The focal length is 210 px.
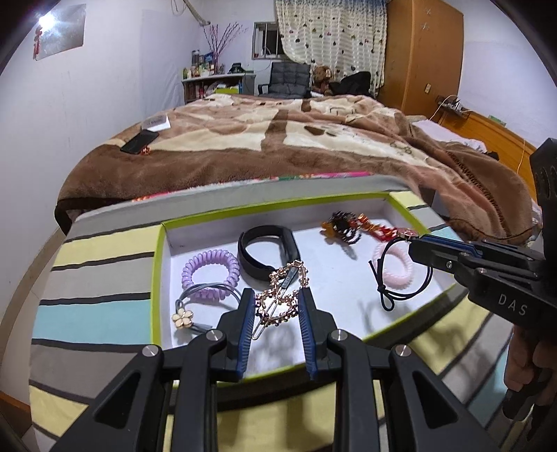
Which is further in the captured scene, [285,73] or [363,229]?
[285,73]

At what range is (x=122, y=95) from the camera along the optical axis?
1044 millimetres

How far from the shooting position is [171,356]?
0.066 metres

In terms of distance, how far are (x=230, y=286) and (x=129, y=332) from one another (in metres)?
0.100

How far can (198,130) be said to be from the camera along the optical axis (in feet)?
2.117

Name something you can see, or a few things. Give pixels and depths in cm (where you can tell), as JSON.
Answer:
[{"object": "pink coil tie", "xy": [399, 268]}, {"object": "cream flower", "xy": [182, 318], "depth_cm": 14.0}, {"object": "white box", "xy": [156, 122], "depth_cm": 66.2}, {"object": "wooden wardrobe", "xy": [425, 56]}, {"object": "purple coil tie", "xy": [210, 275]}, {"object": "rose-gold hair clip", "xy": [281, 293], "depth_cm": 12.7}]

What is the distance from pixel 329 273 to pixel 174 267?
14.8cm

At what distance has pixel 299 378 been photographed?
12.6cm

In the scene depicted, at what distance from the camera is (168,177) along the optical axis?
44.7 cm

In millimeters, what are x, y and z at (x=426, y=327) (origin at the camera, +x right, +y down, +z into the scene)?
(142, 82, 150)

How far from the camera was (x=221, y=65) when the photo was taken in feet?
6.130

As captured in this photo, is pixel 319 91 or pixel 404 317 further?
pixel 319 91

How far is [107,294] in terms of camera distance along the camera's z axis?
15.8cm

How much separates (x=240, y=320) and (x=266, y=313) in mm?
35

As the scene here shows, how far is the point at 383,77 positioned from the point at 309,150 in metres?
2.123

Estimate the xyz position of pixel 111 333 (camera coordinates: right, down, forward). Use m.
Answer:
(-0.142, 0.082, 0.131)

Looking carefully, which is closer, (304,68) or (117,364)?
(117,364)

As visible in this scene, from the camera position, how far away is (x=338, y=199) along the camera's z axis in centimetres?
23.9
